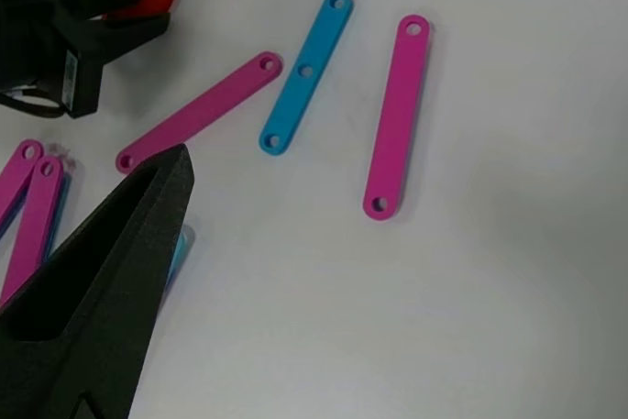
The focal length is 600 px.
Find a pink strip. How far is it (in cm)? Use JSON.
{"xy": [410, 58], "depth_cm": 37.5}
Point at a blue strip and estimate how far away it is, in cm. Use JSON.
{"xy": [328, 26], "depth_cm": 39.3}
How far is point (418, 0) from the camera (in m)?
0.396
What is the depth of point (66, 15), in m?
0.330
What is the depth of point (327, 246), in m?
0.367
